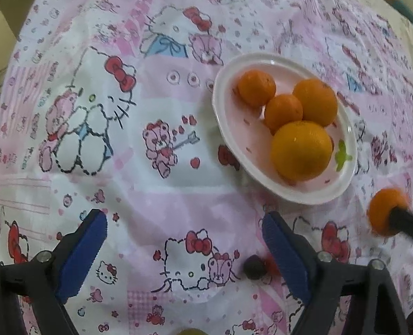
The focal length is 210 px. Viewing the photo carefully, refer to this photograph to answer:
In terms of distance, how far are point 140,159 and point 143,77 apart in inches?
3.62

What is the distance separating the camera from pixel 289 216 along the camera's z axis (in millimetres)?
203

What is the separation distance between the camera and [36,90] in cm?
18.0

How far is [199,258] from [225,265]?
2.5 cm

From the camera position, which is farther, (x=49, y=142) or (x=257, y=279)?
(x=257, y=279)

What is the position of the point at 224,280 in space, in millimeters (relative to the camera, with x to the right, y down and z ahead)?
(18, 99, 166)

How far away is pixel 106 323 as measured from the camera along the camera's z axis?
12.2 cm

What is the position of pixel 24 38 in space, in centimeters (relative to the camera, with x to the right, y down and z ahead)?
(-24.6, -17.6, 16.8)

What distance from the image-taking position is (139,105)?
0.629 feet

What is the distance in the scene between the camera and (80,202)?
0.15 meters

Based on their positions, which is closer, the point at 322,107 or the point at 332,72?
the point at 322,107

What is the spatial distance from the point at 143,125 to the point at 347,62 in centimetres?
39.4

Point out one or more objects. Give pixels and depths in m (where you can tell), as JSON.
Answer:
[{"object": "held orange", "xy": [387, 211]}, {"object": "dark grape", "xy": [253, 267], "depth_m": 0.171}, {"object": "pink Hello Kitty cloth", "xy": [114, 106], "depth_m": 0.172}]

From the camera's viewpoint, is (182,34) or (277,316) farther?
(182,34)

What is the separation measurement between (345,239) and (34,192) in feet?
1.07

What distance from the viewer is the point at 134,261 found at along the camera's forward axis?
0.486 ft

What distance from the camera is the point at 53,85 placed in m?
0.17

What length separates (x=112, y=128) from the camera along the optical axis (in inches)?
6.49
